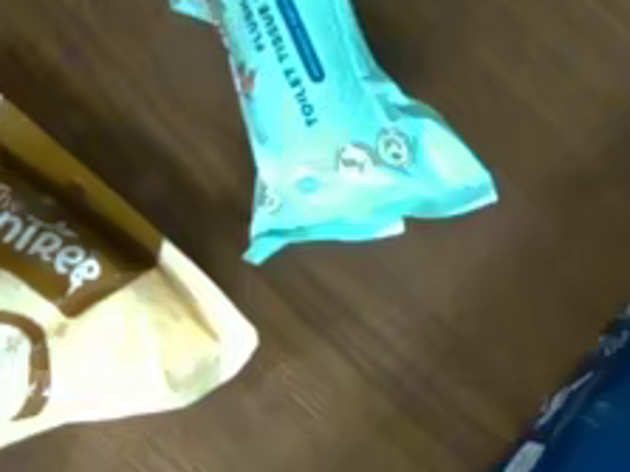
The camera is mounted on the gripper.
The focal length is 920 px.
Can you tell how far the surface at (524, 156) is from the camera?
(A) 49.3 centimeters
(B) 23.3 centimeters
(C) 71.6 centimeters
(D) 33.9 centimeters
(D) 33.9 centimeters
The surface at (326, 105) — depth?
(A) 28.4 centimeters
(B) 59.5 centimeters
(A) 28.4 centimeters
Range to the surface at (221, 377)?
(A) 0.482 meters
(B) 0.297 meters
(B) 0.297 meters
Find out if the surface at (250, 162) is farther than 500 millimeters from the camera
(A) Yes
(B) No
(B) No
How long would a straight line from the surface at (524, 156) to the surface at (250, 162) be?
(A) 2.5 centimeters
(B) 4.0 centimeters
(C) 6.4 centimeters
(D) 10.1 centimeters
(D) 10.1 centimeters
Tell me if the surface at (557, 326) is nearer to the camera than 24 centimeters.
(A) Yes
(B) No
(B) No
